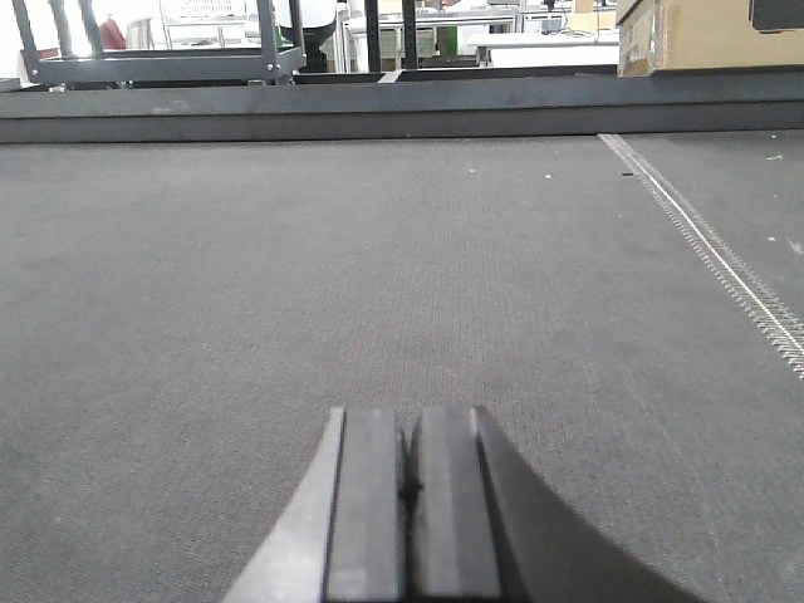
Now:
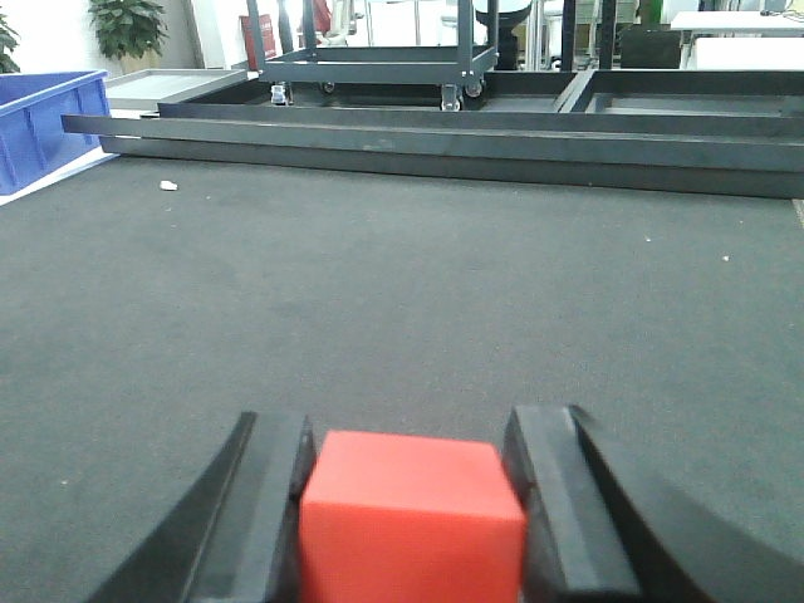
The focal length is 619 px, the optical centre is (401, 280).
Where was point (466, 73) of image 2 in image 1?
[273, 66]
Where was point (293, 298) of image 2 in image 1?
[55, 252]
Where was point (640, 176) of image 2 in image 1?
[456, 123]
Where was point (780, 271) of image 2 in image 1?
[600, 181]
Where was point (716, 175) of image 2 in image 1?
[527, 115]
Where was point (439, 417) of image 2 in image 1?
[250, 338]
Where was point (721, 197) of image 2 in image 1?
[535, 137]
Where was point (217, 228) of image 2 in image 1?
out of view
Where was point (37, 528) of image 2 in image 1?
out of view
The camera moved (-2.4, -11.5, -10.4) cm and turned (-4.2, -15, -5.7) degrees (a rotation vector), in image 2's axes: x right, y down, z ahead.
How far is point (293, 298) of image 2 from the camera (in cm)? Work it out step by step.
Match in image 1: (55, 252)
Lens distortion: small
Corrected for the turn = (55, 252) rotated by (4.2, 15, 5.7) degrees = (249, 188)
Parallax in y = 188 - 298 = -110 px
Pixels from centre = 188 - 280 = -92 px
Depth = (focal length × move down - pixels from centre × move ahead) / parallax = (619 × (-11.5) - (-92) × (-10.4)) / (-110) = (-7118.5 - 956.8) / (-110) = -8075.3 / (-110) = 73.4 cm
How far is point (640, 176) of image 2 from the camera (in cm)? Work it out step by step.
Match in image 1: (456, 123)
Lens distortion: small
Corrected for the turn = (456, 123) rotated by (4.2, 15, 5.7) degrees = (650, 77)
Parallax in y = 77 - 176 = -99 px
Pixels from centre = 77 - 280 = -203 px
Depth = (focal length × move down - pixels from centre × move ahead) / parallax = (619 × (-11.5) - (-203) × (-10.4)) / (-99) = (-7118.5 - 2111.2) / (-99) = -9229.7 / (-99) = 93.2 cm
